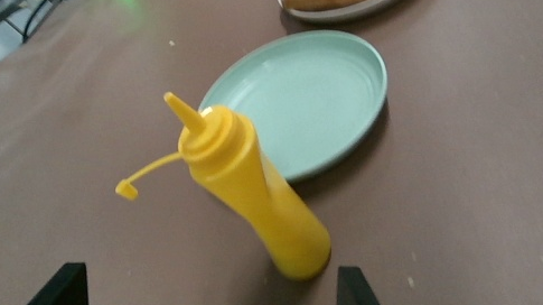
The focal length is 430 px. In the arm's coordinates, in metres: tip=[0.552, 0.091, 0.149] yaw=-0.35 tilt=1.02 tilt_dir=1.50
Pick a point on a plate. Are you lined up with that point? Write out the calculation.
Plate: at (310, 88)
Spot straight below the gripper: below the image
Gap right in the image ≈ 0.026 m
Gap up in the image ≈ 0.271 m
Image right, in the arm's axes = (cos(yaw), sin(yaw)) = (cos(-0.35), sin(-0.35)) = (0.939, -0.343)
Image up, in the arm's axes = (-sin(yaw), cos(yaw)) = (0.343, 0.939)
Move = gap right · image right + gap up · image up = 0.026 · (0.939, -0.343) + 0.271 · (0.343, 0.939) = (0.117, 0.246) m
New position = tip + move = (0.552, 0.091) + (0.117, 0.246) = (0.669, 0.337) m
Distance to move = √(0.117² + 0.246²) = 0.272 m
Lined up (within 0.02 m)? 0.272 ≥ 0.02, so no
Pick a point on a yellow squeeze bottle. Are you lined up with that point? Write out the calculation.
Yellow squeeze bottle: at (217, 144)
Spot straight below the gripper: below the image
Gap right in the image ≈ -0.003 m
Gap up in the image ≈ 0.076 m
Image right, in the arm's axes = (cos(yaw), sin(yaw)) = (cos(-0.35), sin(-0.35)) = (0.939, -0.343)
Image up, in the arm's axes = (-sin(yaw), cos(yaw)) = (0.343, 0.939)
Move = gap right · image right + gap up · image up = -0.003 · (0.939, -0.343) + 0.076 · (0.343, 0.939) = (0.023, 0.072) m
New position = tip + move = (0.552, 0.091) + (0.023, 0.072) = (0.575, 0.163) m
Distance to move = √(0.023² + 0.072²) = 0.076 m
Lined up (within 0.02 m)? 0.076 ≥ 0.02, so no
